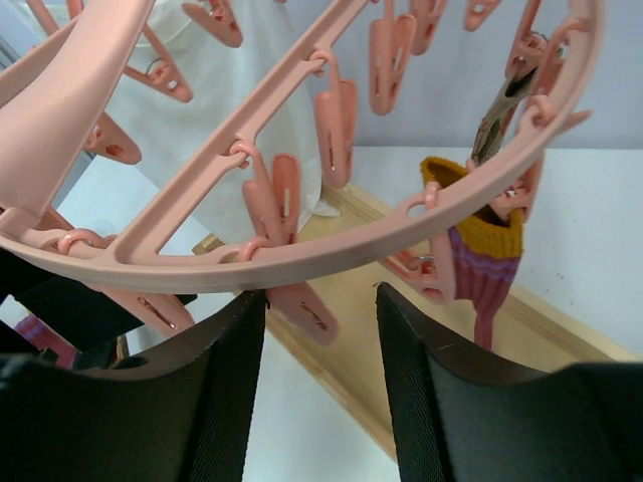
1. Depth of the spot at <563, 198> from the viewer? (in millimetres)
about 567 millimetres
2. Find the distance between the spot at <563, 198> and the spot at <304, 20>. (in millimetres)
about 450 millimetres
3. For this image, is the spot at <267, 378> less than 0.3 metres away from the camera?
no
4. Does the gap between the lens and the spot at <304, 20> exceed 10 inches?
yes
